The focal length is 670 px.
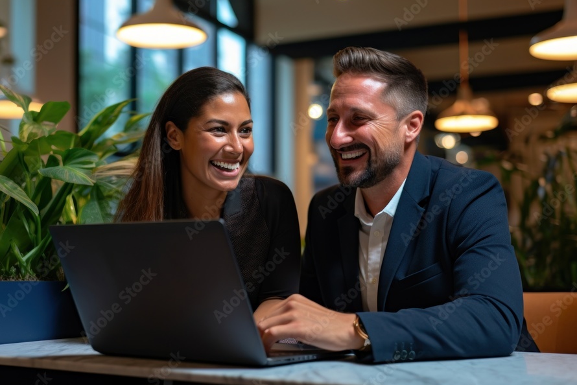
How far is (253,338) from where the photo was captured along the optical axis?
0.99 m

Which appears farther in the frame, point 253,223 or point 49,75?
point 49,75

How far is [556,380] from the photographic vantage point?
93 cm

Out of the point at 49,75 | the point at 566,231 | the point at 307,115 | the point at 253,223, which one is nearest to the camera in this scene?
the point at 253,223

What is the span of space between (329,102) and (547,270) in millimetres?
2321

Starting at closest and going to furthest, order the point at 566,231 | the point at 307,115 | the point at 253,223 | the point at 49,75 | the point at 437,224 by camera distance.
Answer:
the point at 437,224 < the point at 253,223 < the point at 566,231 < the point at 49,75 < the point at 307,115

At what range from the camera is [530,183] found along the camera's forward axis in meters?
3.63

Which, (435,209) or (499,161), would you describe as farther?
(499,161)

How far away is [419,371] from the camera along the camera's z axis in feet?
3.23

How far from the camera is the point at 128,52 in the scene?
18.9 ft

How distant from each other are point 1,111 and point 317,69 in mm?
6492

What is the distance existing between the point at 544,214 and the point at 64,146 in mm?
2660

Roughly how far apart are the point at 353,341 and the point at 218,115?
91cm

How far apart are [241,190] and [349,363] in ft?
2.86

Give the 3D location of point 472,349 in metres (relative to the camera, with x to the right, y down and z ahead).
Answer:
(0.31, 0.27, 1.14)

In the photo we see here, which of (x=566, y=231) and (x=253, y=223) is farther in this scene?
(x=566, y=231)

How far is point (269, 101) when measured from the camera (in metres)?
8.95

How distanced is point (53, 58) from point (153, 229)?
3.98 metres

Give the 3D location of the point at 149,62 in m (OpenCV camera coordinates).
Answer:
(-1.26, -1.18, 6.07)

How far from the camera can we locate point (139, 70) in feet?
19.4

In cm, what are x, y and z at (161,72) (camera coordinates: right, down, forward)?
(-119, -112, 628)

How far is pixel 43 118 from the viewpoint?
175 centimetres

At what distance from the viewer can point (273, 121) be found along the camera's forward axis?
903 cm
